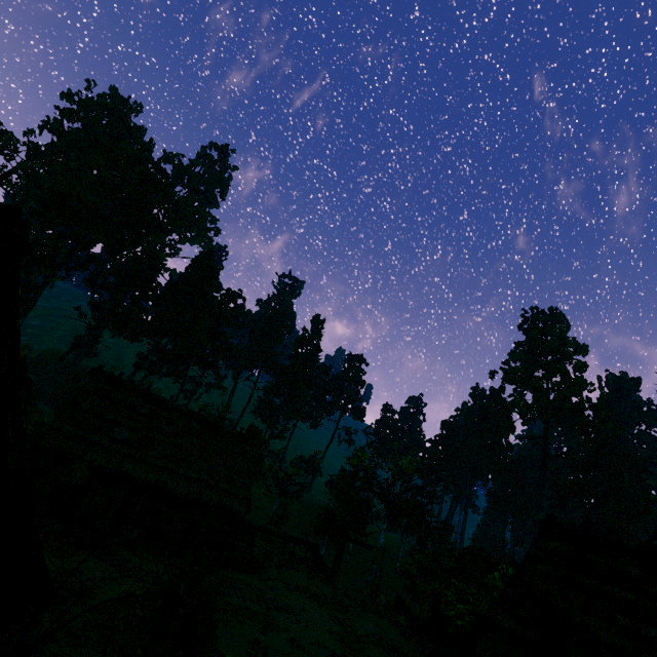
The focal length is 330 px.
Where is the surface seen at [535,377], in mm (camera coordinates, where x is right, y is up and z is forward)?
(37466, -8832, 59500)

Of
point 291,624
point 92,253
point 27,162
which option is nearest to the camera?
point 291,624

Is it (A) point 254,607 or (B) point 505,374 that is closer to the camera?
(A) point 254,607

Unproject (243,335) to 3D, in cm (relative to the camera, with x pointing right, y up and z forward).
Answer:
(-1929, -152, 7481)

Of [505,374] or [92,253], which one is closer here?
[92,253]

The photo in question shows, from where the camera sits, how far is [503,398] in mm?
71938

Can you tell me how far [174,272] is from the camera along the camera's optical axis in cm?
6906

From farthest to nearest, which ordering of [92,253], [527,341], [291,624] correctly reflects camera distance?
[527,341], [92,253], [291,624]

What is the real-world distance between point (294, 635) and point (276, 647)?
6.91 ft

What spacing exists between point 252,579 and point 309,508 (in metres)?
33.8

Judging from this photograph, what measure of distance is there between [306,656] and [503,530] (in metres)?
63.6

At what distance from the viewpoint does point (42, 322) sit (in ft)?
246

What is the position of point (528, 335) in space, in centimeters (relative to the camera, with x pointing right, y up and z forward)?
(3909, -131, 6431)

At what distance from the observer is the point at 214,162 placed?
73375 mm

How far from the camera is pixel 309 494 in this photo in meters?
63.1

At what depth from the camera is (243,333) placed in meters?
74.5

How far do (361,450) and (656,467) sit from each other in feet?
238

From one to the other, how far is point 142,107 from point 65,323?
52666 mm

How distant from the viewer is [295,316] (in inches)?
3024

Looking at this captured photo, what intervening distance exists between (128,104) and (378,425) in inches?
3251

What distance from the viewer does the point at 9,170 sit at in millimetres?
52062

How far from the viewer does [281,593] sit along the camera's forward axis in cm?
1930

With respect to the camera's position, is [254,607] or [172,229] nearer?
[254,607]
